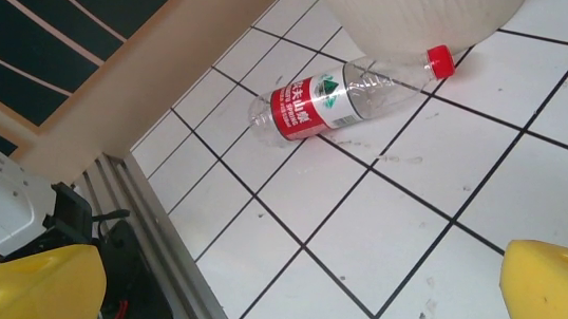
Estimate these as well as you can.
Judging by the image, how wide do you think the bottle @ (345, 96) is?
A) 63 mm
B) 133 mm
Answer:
A
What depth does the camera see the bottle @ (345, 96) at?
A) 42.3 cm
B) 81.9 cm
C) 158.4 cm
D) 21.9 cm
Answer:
A
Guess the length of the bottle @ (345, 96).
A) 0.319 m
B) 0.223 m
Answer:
B
